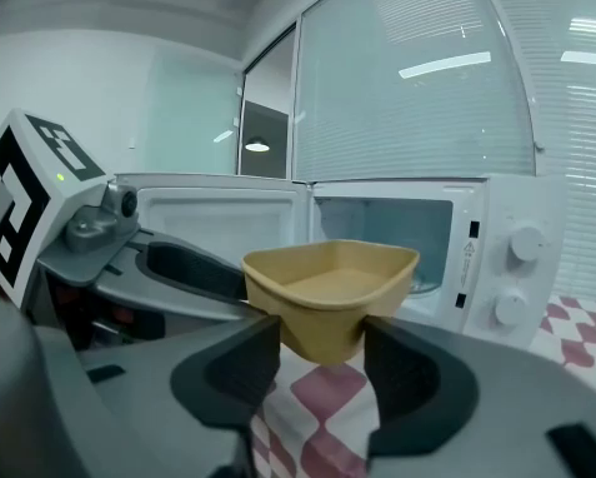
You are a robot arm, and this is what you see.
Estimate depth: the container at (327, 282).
about 6.9 inches
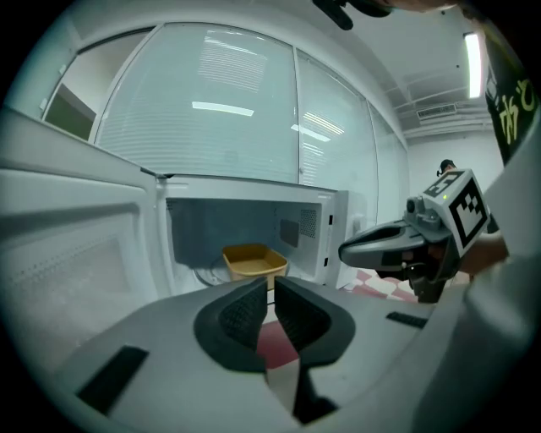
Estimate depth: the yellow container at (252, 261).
about 13.0 inches
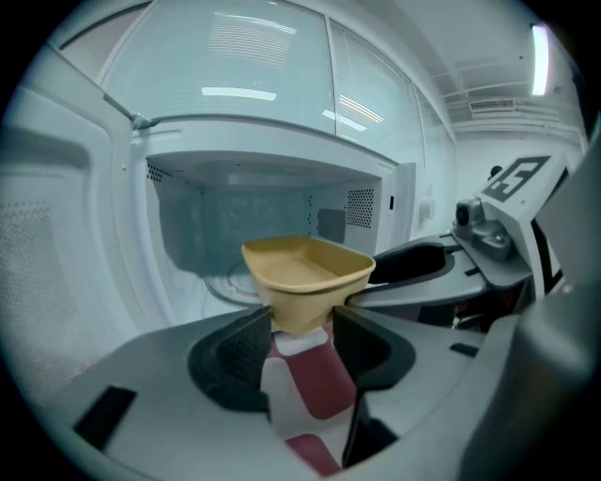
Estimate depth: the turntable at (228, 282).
about 9.1 inches
